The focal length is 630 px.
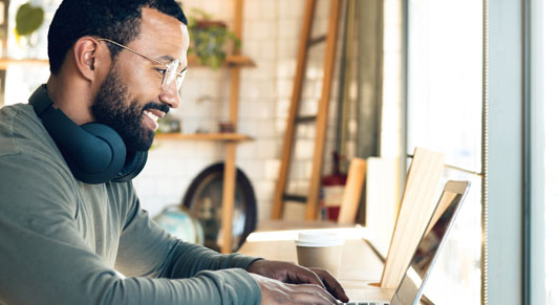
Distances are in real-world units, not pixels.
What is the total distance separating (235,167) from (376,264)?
2.85 metres

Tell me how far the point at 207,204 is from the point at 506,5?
3601mm

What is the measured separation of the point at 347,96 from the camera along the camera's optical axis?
463 centimetres

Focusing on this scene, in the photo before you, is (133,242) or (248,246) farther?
(248,246)

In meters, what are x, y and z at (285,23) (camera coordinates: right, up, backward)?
(0.05, 1.02, -5.00)

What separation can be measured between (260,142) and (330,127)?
1.92 feet

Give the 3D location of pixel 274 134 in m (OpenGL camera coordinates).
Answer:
(-0.04, 0.14, -5.00)

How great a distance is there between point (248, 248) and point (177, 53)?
1231 millimetres

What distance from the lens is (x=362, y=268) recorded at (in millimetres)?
2061

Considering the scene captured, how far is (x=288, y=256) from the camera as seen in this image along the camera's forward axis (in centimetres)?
225

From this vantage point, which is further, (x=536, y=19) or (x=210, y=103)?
(x=210, y=103)

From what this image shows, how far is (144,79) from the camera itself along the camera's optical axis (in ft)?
4.55

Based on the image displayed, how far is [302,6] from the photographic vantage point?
16.4ft

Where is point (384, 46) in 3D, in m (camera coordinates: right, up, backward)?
(0.59, 0.60, -3.60)

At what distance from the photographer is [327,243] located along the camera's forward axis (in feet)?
5.53

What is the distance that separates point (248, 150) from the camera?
16.4 feet

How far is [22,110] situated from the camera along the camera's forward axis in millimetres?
1243

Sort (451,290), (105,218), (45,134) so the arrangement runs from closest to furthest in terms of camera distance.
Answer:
(45,134), (105,218), (451,290)

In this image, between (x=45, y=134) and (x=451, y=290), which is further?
(x=451, y=290)

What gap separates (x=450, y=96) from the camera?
2.36 meters

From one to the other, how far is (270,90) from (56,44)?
144 inches

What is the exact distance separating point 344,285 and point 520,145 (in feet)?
1.93

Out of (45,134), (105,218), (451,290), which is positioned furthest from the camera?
(451,290)
